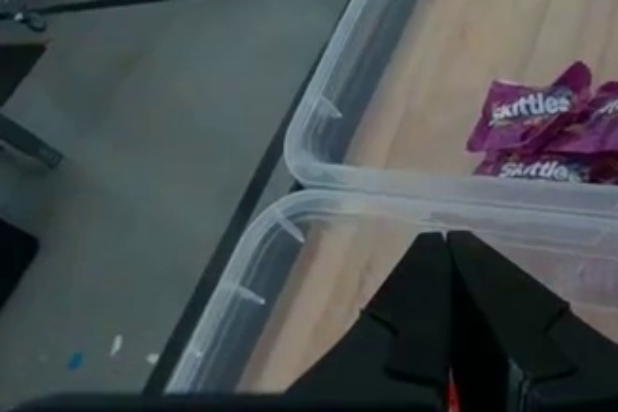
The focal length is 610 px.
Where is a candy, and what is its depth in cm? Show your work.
Position in the image: (530, 112)
Endpoints: (477, 124), (586, 98)
Size in the image = sqrt((586 - 477)^2 + (124 - 98)^2) = 112 px
True size: about 7.1 cm
Distance from the camera = focal length * true size / size in the image = 610 * 7.1 / 112 = 38.7 cm
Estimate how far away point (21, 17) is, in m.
3.337
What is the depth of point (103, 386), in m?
1.677
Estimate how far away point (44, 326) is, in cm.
194.4
